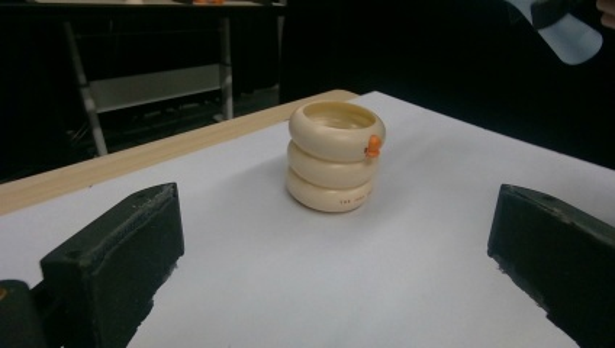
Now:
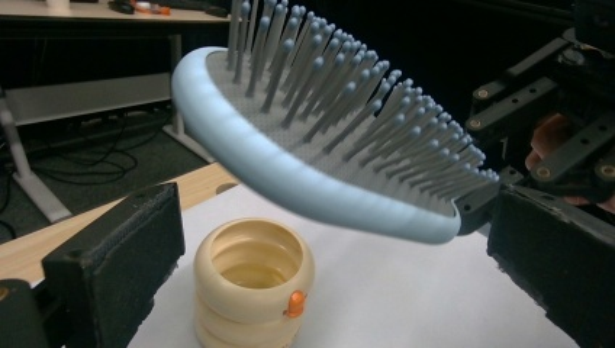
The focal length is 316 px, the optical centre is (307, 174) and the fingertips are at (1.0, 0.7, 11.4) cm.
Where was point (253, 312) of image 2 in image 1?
[340, 148]
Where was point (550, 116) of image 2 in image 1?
out of view
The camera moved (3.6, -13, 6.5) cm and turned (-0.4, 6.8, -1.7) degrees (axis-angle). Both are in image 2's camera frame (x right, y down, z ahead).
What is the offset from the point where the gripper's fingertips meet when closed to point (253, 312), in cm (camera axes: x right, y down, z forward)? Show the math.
In image 1: (340, 148)
Lens distortion: small
Corrected for the turn = (340, 148) rotated by (0.4, -6.8, 1.7) degrees = (303, 146)
Disparity in y = 146 − 312 = -166 px
Pixels from centre = 146 − 174 = -28 px
Depth = (focal length × move down − pixels from centre × move ahead) / disparity = (316 × (-13) − (-28) × 6.5) / (-166) = (-4108 − (-182)) / (-166) = -3926 / (-166) = 23.7 cm
Right of the camera ≈ -4.1 cm
Down from the camera ≈ 10.5 cm
Offset = (right, down, depth) − fingertips = (-4.1, 10.5, 23.7) − (1.0, 0.7, 11.4) = (-5.1, 9.8, 12.3) cm
Between the fingers? no
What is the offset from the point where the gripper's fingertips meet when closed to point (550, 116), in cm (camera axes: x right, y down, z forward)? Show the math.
In image 1: out of view, so can't triangulate
Estimated depth ≈ 17.3 cm
Right of the camera ≈ 13.5 cm
Down from the camera ≈ -3.2 cm
Offset = (right, down, depth) − fingertips = (13.5, -3.2, 17.3) − (1.0, 0.7, 11.4) = (12.5, -3.9, 5.9) cm
Between the fingers? no
